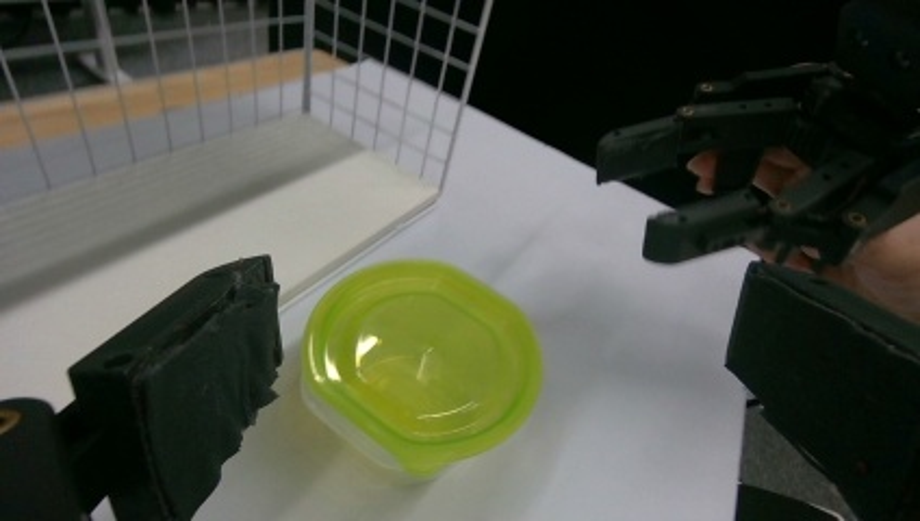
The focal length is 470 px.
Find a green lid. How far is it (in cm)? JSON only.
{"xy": [424, 365], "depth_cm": 20.8}
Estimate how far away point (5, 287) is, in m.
0.229
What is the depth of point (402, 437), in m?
0.174
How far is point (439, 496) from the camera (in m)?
0.223
